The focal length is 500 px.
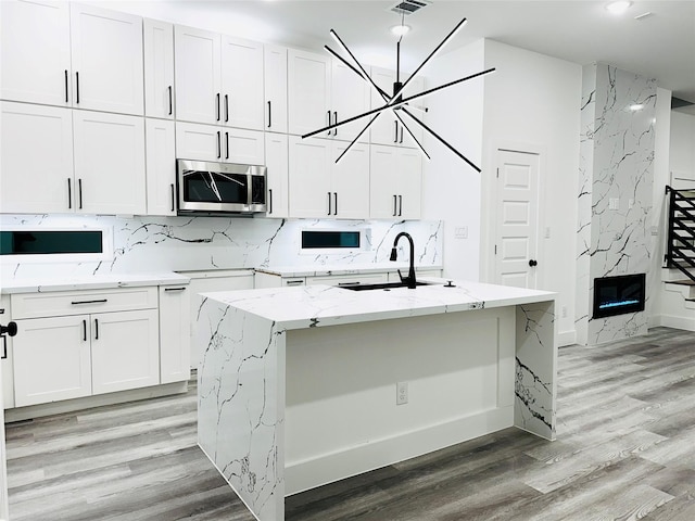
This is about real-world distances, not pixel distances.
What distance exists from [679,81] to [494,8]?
11.5 ft

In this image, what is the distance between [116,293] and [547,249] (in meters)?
4.14

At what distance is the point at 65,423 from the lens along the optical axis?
3.23 m

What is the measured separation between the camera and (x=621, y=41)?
15.5ft

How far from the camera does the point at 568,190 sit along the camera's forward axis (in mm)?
5434

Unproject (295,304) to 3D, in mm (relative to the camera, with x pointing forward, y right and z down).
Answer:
(2426, -249, 212)

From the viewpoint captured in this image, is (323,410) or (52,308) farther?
(52,308)

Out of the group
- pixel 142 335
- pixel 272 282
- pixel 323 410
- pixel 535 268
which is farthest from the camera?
pixel 535 268

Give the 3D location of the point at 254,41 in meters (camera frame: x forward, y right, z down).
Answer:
(4.29, -0.79, -1.87)

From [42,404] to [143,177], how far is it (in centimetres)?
175

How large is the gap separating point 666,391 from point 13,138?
513 centimetres

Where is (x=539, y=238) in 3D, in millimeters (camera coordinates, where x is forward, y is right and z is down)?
(5203, 1982, -230)

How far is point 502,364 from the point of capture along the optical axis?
3121mm

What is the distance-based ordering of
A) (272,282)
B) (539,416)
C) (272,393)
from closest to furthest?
(272,393)
(539,416)
(272,282)

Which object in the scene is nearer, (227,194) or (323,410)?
(323,410)

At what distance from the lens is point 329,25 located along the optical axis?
4.30 m

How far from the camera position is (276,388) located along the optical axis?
2.03 m

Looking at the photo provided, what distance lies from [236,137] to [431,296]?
7.95 ft

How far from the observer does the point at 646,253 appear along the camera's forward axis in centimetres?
607

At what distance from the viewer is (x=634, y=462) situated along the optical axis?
2729 mm

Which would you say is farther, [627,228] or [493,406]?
[627,228]

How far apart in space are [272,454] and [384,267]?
9.69 ft

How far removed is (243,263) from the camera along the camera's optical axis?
4.71 meters
